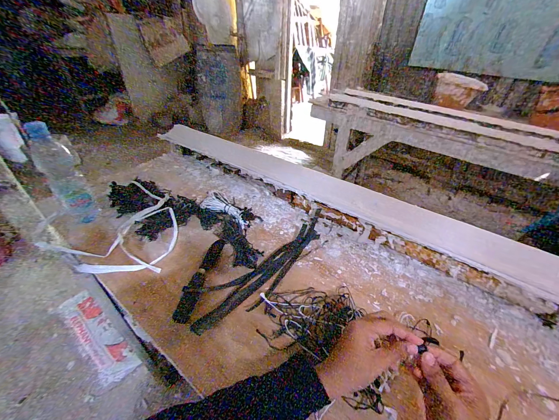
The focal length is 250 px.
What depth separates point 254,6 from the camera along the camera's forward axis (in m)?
2.262

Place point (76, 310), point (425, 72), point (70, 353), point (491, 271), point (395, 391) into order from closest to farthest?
point (395, 391) → point (491, 271) → point (70, 353) → point (76, 310) → point (425, 72)

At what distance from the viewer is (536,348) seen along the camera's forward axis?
0.411 m

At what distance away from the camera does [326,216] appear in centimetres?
64.0

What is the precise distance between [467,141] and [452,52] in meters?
0.986

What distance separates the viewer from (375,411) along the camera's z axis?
1.107ft

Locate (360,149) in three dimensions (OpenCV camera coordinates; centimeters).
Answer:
(46.3, -34.6, 141.4)

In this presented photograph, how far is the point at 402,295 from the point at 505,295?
0.187 m

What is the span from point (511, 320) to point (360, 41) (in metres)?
1.986

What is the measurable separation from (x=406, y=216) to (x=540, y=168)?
929 mm

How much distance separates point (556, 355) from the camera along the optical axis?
404 mm

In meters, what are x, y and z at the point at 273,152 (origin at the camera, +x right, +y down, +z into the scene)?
(-0.058, -0.596, 2.563)

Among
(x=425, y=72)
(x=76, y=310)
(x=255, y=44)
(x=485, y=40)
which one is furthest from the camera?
(x=255, y=44)

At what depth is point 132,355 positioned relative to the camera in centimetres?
104.2

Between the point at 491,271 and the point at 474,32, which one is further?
the point at 474,32

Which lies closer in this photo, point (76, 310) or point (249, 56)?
point (76, 310)

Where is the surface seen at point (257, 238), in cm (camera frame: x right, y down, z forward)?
(-5.2, 6.8, 58.1)

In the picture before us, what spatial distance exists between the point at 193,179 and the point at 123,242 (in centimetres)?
28.9

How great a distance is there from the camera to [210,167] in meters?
0.828

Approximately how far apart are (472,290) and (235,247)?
0.491m

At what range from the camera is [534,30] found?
1392 millimetres

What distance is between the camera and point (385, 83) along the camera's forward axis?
1973 mm
